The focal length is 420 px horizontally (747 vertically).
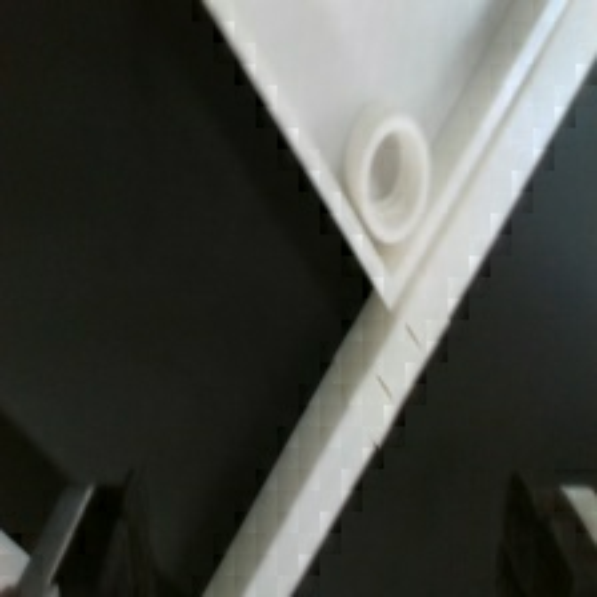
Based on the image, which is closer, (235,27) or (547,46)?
(235,27)

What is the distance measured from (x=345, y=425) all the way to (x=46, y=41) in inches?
6.46

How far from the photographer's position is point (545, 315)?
0.254m

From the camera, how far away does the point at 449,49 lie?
0.208 meters

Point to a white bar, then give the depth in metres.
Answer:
[334,441], 0.209 metres

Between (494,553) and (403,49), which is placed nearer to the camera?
(403,49)

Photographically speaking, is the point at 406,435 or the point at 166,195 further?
the point at 406,435

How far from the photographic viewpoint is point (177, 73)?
0.622 feet

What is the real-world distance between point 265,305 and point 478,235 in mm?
107

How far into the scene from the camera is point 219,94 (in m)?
0.195

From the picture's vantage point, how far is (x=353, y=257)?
0.730 ft

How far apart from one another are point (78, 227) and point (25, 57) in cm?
4.5

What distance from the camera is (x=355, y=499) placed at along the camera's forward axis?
0.255 m

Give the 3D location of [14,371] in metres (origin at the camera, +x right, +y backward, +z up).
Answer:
(-0.139, -0.203, -0.021)

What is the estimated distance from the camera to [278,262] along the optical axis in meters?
0.216

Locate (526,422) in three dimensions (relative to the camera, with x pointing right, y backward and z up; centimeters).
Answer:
(14.2, -26.8, -4.6)

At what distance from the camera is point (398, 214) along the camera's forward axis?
199 mm

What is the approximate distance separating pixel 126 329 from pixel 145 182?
0.142 ft
